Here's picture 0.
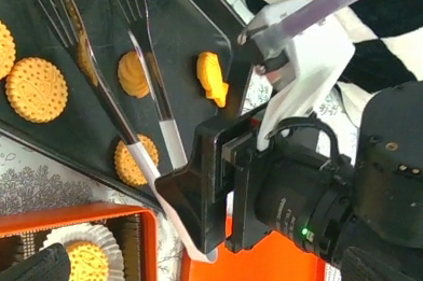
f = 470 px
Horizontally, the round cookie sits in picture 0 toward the left.
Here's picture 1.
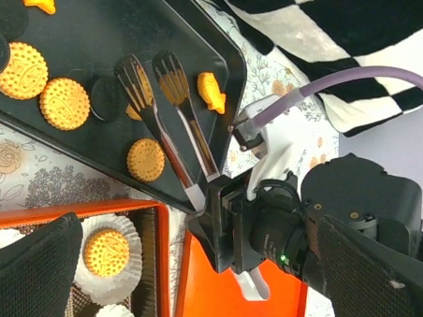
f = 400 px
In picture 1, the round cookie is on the left.
